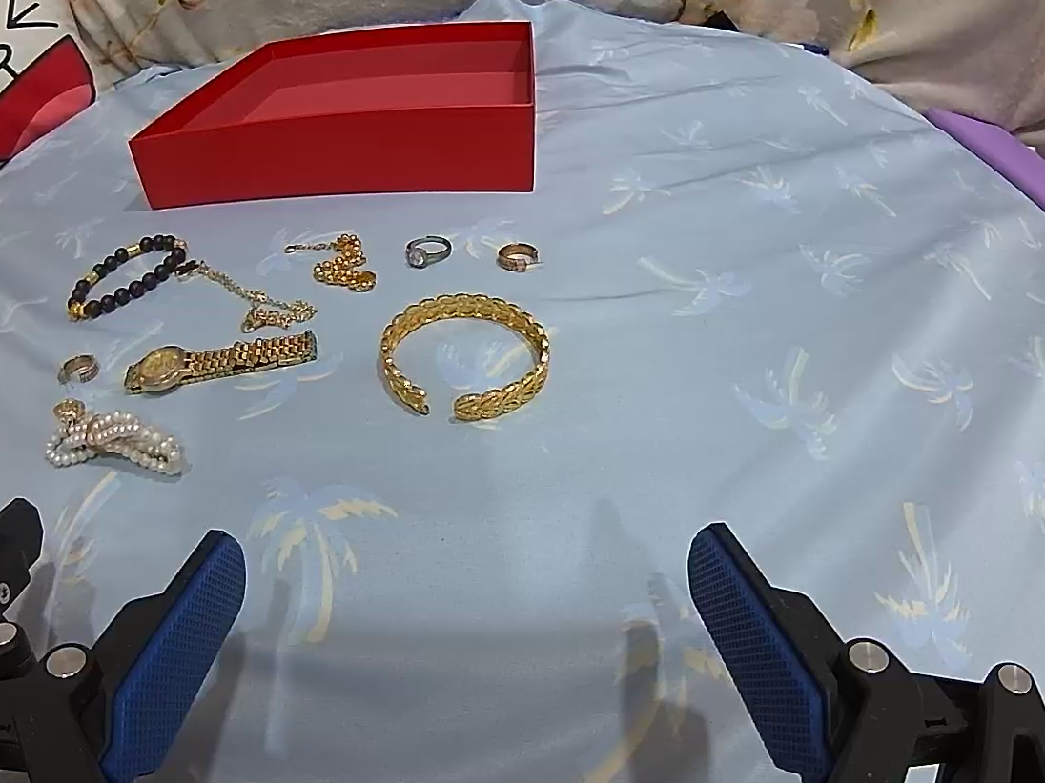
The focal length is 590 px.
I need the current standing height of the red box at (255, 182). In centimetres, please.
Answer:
It's 4.8 centimetres tall.
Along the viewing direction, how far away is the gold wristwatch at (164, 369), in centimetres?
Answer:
Maybe 20.5 centimetres.
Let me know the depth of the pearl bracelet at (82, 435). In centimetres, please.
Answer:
17.5 centimetres from the camera.
